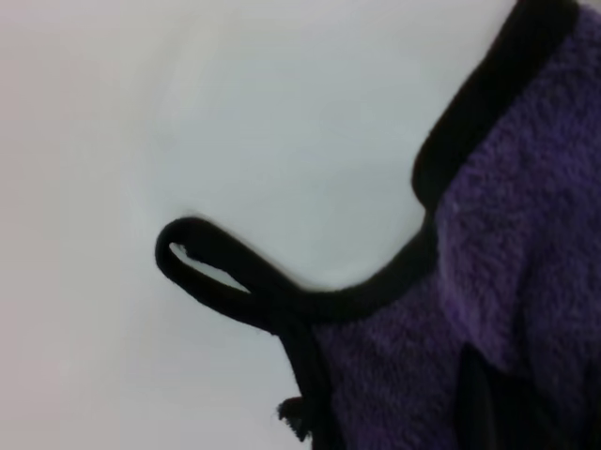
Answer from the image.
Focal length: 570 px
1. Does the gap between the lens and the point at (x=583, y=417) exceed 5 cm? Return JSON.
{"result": true}
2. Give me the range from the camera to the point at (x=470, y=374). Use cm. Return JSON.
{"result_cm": 11.5}
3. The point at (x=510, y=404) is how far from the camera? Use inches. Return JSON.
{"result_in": 3.9}
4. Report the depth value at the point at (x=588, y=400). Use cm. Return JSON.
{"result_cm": 10.9}
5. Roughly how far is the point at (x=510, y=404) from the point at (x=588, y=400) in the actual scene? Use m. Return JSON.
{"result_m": 0.022}
